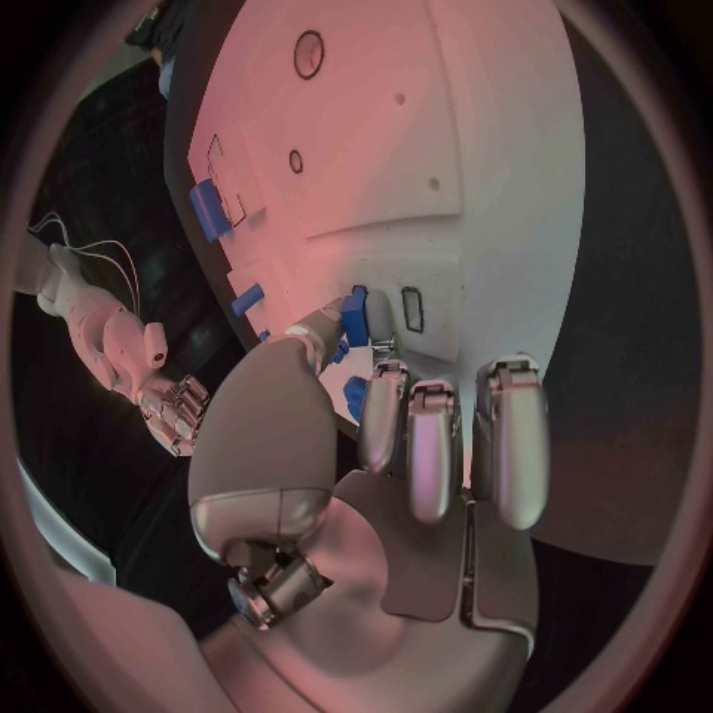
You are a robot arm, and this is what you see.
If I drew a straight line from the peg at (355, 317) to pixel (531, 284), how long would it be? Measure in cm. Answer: 9.5 cm
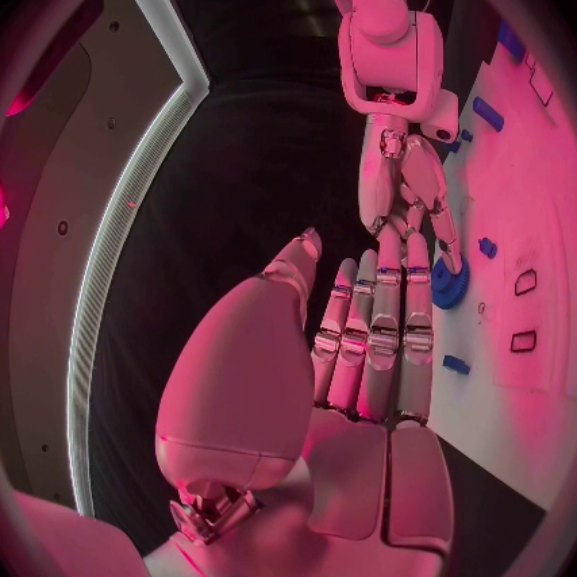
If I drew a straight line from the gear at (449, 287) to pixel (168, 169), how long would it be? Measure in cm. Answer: 126.5 cm
